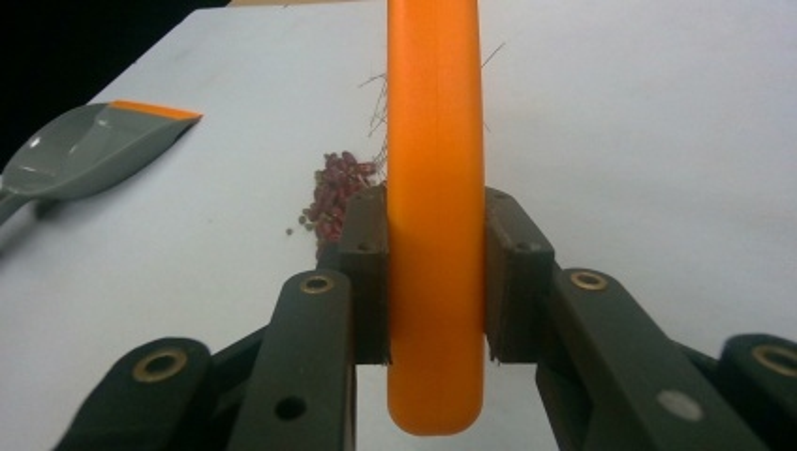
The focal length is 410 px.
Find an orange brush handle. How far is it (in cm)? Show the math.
Position in the image: (435, 155)
Edge pixels: (388, 217), (482, 217)
Apparent size = 482 - 388 = 94 px
Actual size ≈ 2.1 cm
Distance = focal length * actual size / apparent size = 410 * 2.1 / 94 = 9.2 cm
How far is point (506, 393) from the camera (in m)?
0.168
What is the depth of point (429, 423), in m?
0.093
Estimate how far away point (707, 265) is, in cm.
17.2
